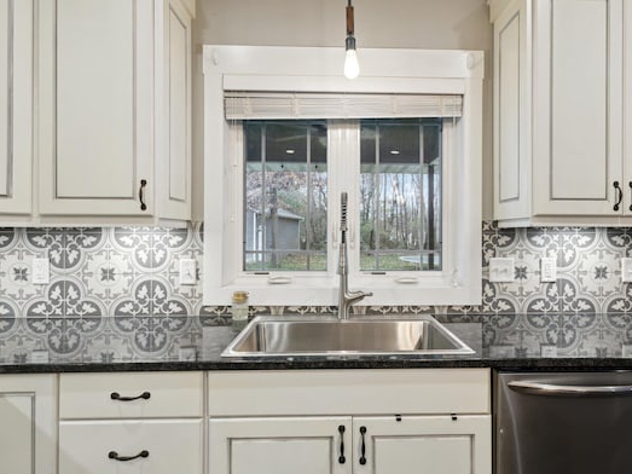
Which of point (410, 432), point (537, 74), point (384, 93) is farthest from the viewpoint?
point (384, 93)

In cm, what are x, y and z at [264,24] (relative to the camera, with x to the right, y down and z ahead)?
(-23, -96, 207)

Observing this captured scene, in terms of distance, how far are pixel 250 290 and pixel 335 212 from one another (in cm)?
53

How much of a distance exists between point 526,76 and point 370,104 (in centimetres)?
65

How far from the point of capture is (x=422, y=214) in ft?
7.13

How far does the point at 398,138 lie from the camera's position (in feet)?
7.09

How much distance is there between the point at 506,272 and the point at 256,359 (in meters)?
1.25

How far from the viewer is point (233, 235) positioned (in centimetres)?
216

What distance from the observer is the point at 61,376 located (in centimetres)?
144

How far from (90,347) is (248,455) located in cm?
67

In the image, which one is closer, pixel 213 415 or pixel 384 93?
pixel 213 415

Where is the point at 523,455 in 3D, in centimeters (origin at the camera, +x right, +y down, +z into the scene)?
(65, 68, 136)

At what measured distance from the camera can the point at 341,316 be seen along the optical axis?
193 cm

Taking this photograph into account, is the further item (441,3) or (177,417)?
(441,3)

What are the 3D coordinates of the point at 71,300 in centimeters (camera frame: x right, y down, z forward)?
(-108, 28, 206)

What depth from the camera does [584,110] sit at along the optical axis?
1.67 meters

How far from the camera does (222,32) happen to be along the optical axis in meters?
2.07

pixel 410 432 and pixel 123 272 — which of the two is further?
pixel 123 272

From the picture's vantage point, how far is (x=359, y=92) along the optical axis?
6.62 feet

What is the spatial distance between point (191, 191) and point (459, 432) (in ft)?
4.80

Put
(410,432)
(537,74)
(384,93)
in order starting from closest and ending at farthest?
(410,432) → (537,74) → (384,93)

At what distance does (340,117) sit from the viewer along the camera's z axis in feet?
6.64

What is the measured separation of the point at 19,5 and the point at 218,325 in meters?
1.38
